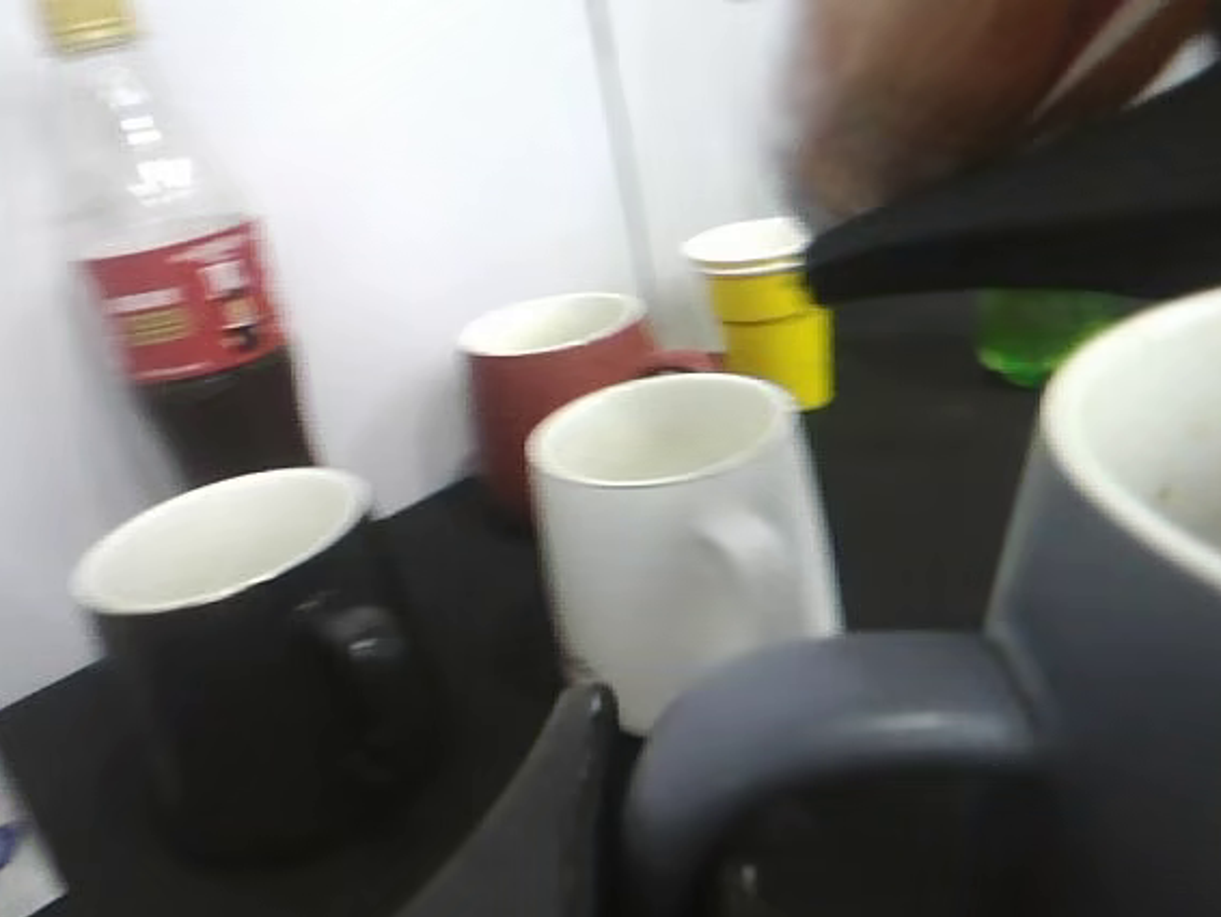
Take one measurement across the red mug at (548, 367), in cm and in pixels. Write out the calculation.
True size ≈ 9.3 cm
Edges: (474, 447), (617, 294)
Size in the image = √((617 − 474)² + (447 − 294)²) = 209 px
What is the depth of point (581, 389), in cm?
42.9
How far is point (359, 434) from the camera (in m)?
0.489
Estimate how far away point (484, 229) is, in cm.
51.7
